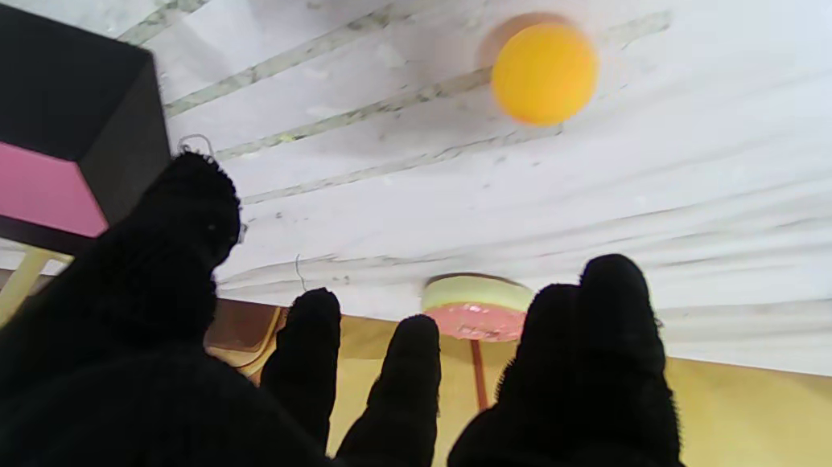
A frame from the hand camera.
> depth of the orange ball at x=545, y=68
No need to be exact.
About 165 mm
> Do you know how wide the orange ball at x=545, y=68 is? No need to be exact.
About 38 mm
